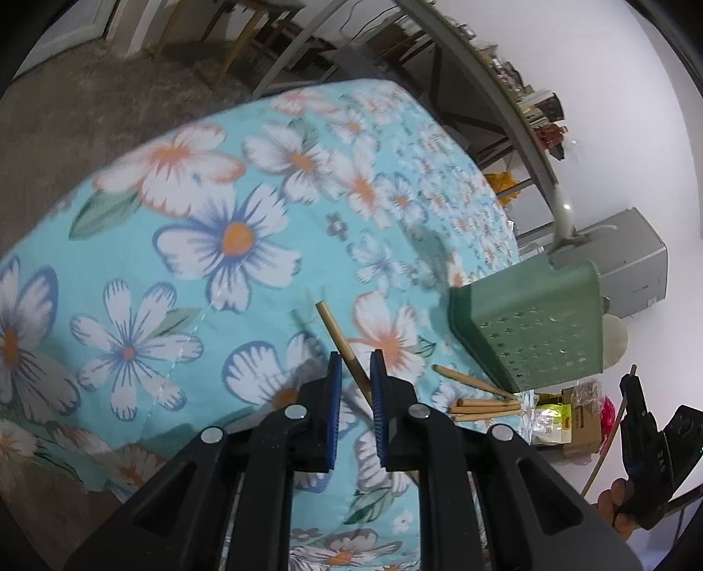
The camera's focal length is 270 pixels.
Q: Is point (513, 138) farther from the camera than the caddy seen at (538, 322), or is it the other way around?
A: Point (513, 138)
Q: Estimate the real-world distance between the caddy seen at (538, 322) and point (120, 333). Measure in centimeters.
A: Roughly 27.3 cm
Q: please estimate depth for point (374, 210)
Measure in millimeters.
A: Roughly 192 mm
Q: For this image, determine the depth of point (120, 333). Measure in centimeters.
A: Roughly 6.6 cm
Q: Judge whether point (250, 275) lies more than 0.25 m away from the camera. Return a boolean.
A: False
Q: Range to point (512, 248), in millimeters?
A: Roughly 553 mm
